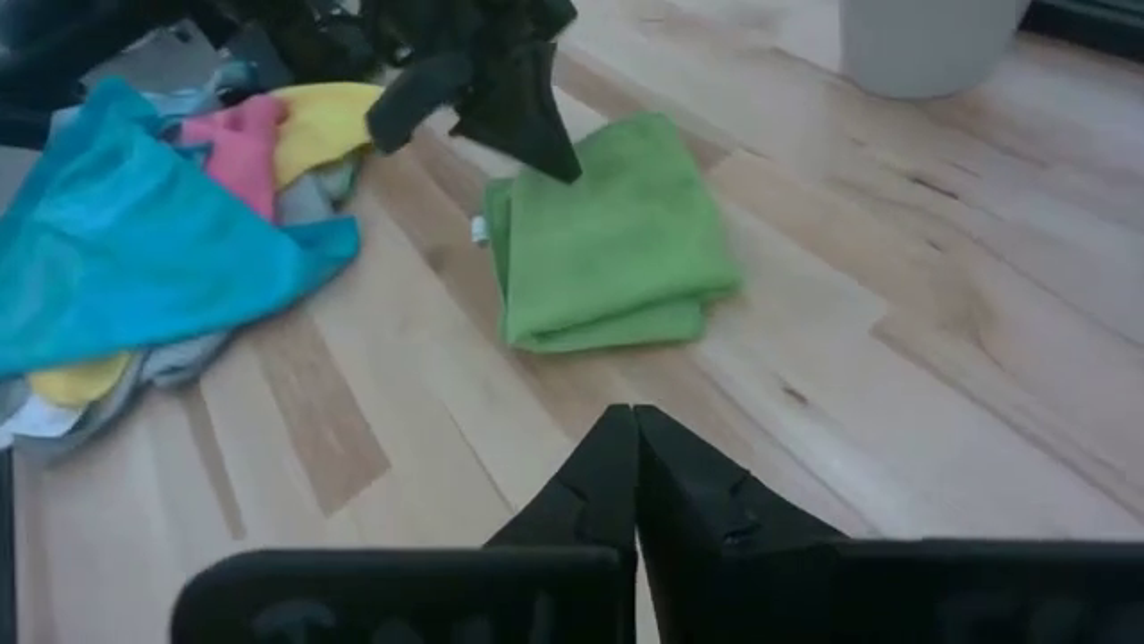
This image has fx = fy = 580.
Prompt: Hey, quick question: would the green towel at pixel (610, 244) be narrow enough for the gripper if the fingers open to 360 mm?
A: No
B: Yes
Response: B

Prompt: Across the image, toward the green towel at pixel (610, 244), which way does the yellow towel at pixel (74, 385) need to go? Left or right?
A: left
B: right
Response: B

Prompt: In the image, going from the yellow towel at pixel (74, 385) to the teal towel at pixel (145, 265), is the direction up or down?
A: down
B: up
Response: B

